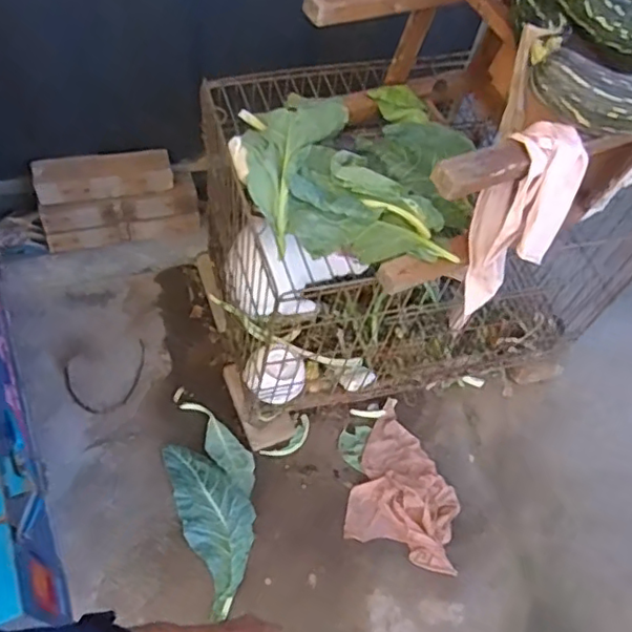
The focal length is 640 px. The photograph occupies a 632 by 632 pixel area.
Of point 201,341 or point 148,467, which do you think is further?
point 201,341

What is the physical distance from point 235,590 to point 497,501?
54.2 cm

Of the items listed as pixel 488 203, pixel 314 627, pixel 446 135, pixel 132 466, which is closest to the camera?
pixel 488 203

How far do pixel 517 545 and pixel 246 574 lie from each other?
528 mm

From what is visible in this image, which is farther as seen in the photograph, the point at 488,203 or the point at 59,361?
the point at 59,361

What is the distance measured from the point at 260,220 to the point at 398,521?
0.66m

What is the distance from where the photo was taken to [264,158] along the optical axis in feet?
3.08

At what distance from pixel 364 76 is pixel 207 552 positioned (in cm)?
91.9

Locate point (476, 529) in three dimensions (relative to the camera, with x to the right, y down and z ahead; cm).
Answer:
(31.9, 42.6, 127.0)

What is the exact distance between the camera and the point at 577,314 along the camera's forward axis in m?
1.29

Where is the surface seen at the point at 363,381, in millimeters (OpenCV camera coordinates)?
(95, 130, 1263)

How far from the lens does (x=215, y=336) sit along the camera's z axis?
1415 mm

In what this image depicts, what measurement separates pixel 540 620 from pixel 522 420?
1.255ft

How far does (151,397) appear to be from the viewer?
1352 millimetres

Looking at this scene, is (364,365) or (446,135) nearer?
(446,135)

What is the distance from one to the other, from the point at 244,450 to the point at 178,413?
0.16 meters

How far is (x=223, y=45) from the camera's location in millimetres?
1212

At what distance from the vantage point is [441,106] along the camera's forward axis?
1.06m

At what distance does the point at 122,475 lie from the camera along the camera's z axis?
1.27m

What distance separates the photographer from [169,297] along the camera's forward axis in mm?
1440

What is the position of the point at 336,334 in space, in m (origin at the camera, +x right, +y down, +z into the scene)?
(0.040, 0.036, 1.230)

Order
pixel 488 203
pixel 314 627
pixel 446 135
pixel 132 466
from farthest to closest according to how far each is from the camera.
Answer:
1. pixel 132 466
2. pixel 314 627
3. pixel 446 135
4. pixel 488 203

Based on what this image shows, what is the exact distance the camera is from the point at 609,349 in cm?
140.7
